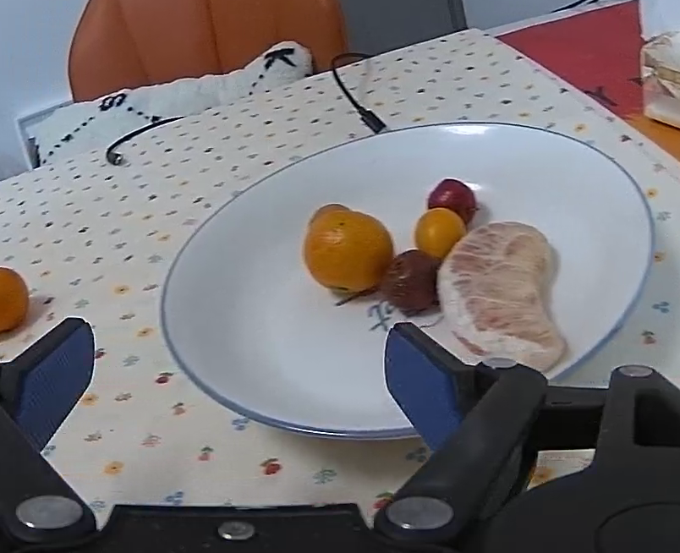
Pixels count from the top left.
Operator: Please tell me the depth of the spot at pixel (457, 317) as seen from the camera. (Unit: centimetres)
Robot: It's 23.3 centimetres away.
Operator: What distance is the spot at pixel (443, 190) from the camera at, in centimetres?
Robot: 29.9 centimetres or so.
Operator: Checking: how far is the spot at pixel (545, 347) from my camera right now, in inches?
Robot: 8.2 inches from the camera.
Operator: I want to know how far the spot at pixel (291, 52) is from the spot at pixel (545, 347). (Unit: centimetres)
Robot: Roughly 72.1 centimetres in a straight line.
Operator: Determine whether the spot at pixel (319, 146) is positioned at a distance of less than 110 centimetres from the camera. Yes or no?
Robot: Yes.
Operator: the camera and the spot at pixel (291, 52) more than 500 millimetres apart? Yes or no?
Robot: Yes.
